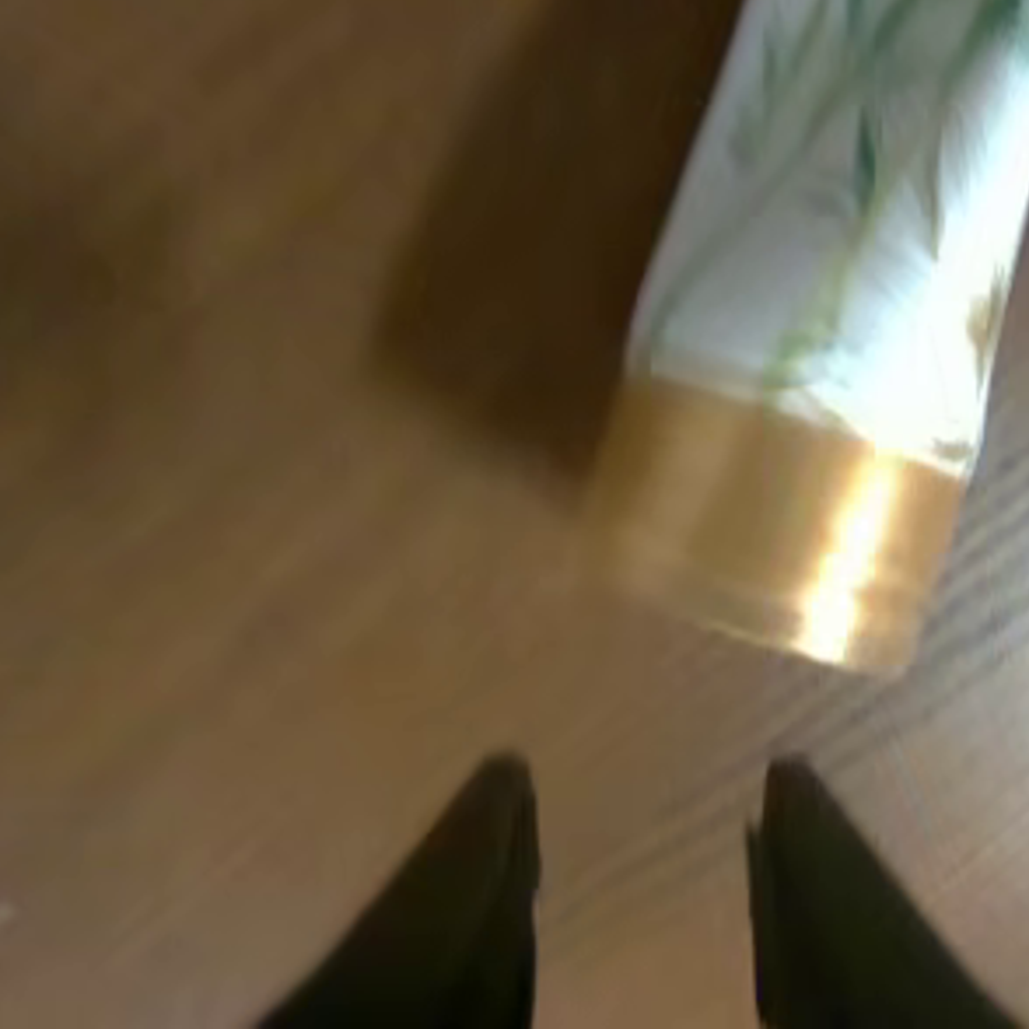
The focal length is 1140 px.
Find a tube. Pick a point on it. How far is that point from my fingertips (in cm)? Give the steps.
Where the fingertips would meet: pixel (638, 812), depth ≈ 9.5 cm
Tube: pixel (785, 456), depth ≈ 13.9 cm
Forward = object depth - fingertip depth = 13.9 - 9.5 = 4.4 cm
Right of the fingertips ≈ 1.8 cm
Down from the fingertips ≈ -2.7 cm
Total distance = sqrt(forward^2 + right^2 + down^2) = sqrt(4.4^2 + 1.8^2 + (-2.7)^2) = 5.5 cm
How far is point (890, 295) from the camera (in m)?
0.137
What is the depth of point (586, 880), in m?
0.197
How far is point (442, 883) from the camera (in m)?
0.070
